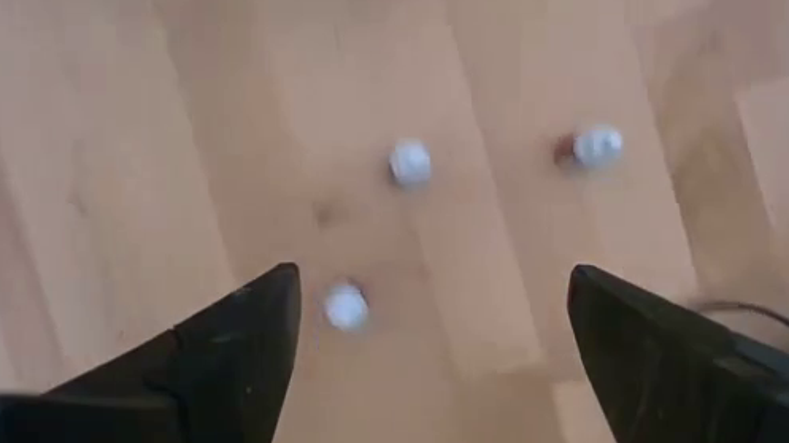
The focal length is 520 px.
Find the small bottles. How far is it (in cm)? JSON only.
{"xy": [408, 162], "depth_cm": 22.3}
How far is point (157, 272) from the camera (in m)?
0.260
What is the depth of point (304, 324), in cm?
26.4
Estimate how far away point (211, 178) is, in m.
0.261
